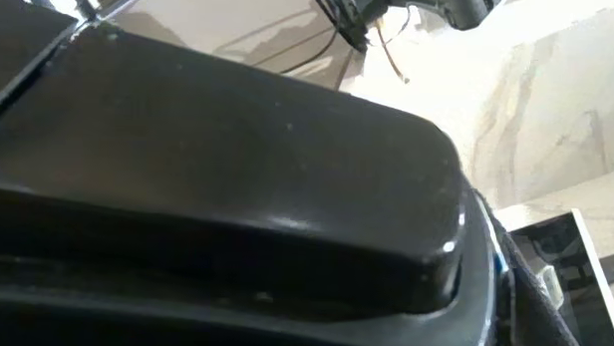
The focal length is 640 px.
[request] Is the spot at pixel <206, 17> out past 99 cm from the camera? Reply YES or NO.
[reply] YES
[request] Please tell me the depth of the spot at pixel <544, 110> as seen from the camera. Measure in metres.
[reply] 1.513 m
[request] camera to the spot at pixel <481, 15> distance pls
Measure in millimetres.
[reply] 1085 mm
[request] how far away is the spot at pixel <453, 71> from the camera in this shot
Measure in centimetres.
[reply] 151.8 cm
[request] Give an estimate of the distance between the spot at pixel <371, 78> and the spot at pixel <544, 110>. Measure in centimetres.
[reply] 49.2 cm
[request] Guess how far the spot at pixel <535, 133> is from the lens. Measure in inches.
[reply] 60.5 in
